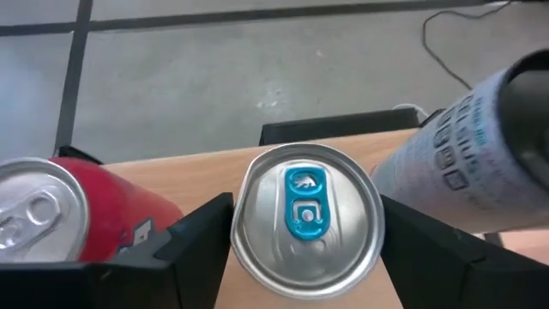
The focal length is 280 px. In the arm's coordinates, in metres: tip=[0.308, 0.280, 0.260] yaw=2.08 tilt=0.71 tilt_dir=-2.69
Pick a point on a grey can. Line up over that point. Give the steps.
Grey can: at (307, 231)
Going straight down, the gripper lands at: (302, 205)
Offset right in the picture: about -0.001 m
Offset up in the picture: about -0.012 m
Picture right, in the arm's axes = (cos(yaw), sin(yaw)) = (cos(2.08), sin(2.08)) = (-0.487, 0.873)
Picture up, in the arm's axes = (-sin(yaw), cos(yaw)) = (-0.873, -0.487)
Move = offset right * picture right + offset up * picture up = -0.001 * (-0.487, 0.873) + (-0.012) * (-0.873, -0.487) = (0.011, 0.005) m
Target = tip + move = (0.308, 0.280) + (0.011, 0.005) = (0.319, 0.285) m
Distance to move = sqrt(0.011^2 + 0.005^2) = 0.012 m
Lined up before moving (within 0.02 m)? 0.012 < 0.02, so yes
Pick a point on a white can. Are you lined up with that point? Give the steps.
White can: at (456, 174)
Going straight down, the gripper lands at: (302, 205)
Offset right in the picture: about 0.055 m
Offset up in the picture: about 0.008 m
Picture right, in the arm's axes = (cos(yaw), sin(yaw)) = (cos(2.08), sin(2.08)) = (-0.487, 0.873)
Picture up, in the arm's axes = (-sin(yaw), cos(yaw)) = (-0.873, -0.487)
Move = offset right * picture right + offset up * picture up = 0.055 * (-0.487, 0.873) + 0.008 * (-0.873, -0.487) = (-0.034, 0.044) m
Target = tip + move = (0.308, 0.280) + (-0.034, 0.044) = (0.274, 0.324) m
Distance to move = sqrt((-0.034)^2 + 0.044^2) = 0.056 m
Lined up (within 0.02 m)? 0.056 >= 0.02, so no
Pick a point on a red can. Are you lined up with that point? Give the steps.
Red can: at (79, 215)
Going straight down, the gripper lands at: (302, 205)
Offset right in the picture: about -0.084 m
Offset up in the picture: about -0.006 m
Picture right, in the arm's axes = (cos(yaw), sin(yaw)) = (cos(2.08), sin(2.08)) = (-0.487, 0.873)
Picture up, in the arm's axes = (-sin(yaw), cos(yaw)) = (-0.873, -0.487)
Move = offset right * picture right + offset up * picture up = -0.084 * (-0.487, 0.873) + (-0.006) * (-0.873, -0.487) = (0.046, -0.070) m
Target = tip + move = (0.308, 0.280) + (0.046, -0.070) = (0.354, 0.210) m
Distance to move = sqrt(0.046^2 + (-0.070)^2) = 0.084 m
Lined up (within 0.02 m)? 0.084 >= 0.02, so no
